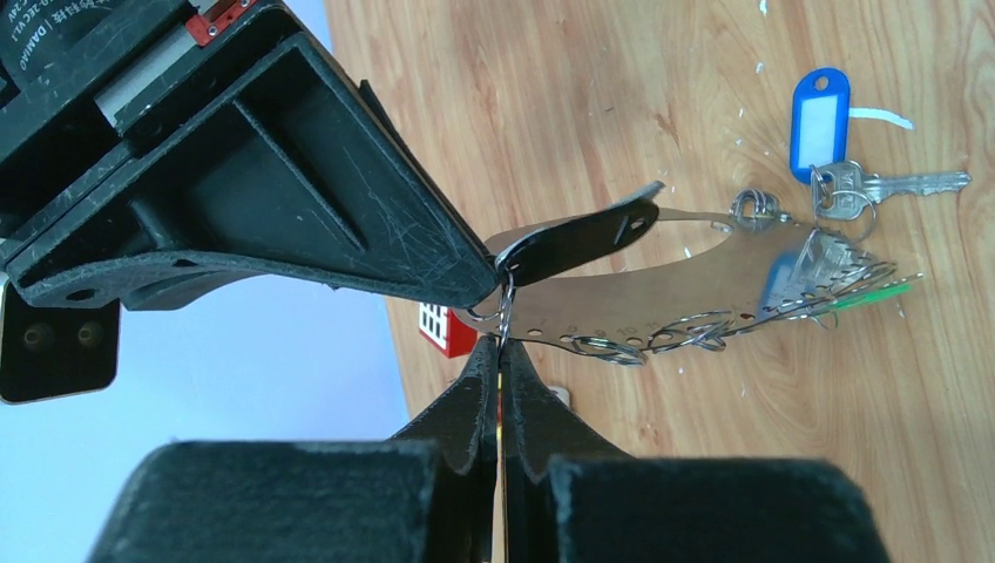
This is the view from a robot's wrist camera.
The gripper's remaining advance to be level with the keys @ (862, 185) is 3.3 inches.
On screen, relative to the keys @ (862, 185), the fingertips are lower.
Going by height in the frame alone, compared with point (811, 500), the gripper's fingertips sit higher.
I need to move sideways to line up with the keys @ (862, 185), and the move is 5.9 inches to the right.
